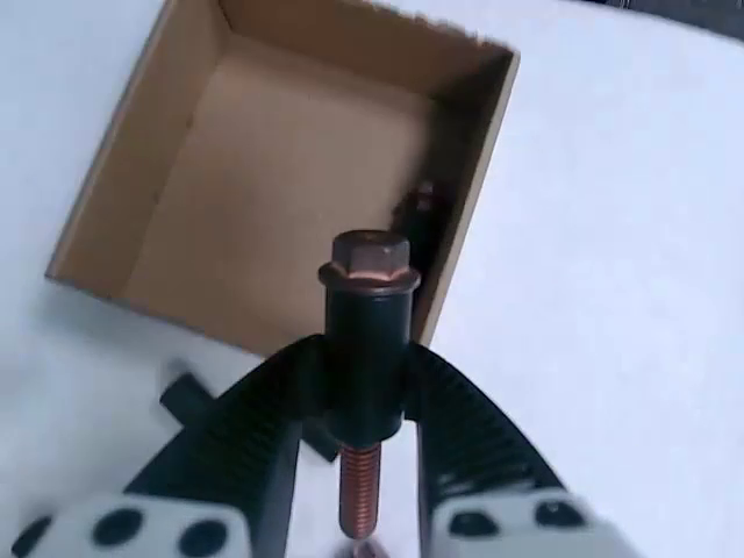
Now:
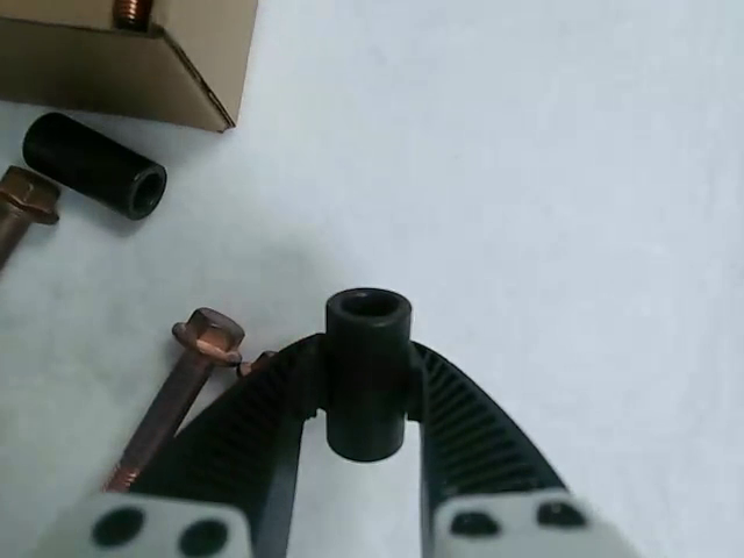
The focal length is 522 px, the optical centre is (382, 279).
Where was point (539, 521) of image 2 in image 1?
on the gripper
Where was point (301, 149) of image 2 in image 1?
hidden
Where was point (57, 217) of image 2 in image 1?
hidden
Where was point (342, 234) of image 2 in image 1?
hidden
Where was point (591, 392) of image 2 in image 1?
out of view
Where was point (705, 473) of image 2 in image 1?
out of view
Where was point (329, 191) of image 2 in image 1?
hidden
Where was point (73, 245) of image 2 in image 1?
hidden
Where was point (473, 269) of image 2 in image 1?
hidden
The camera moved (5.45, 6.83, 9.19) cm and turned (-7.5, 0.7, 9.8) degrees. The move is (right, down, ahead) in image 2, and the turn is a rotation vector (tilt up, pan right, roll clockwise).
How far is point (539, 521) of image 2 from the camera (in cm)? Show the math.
In image 1: it moves with the camera, so can't triangulate
Estimated depth ~ 7.6 cm
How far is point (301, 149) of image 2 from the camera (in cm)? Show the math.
In image 1: hidden, so can't triangulate
Estimated depth ~ 16.9 cm
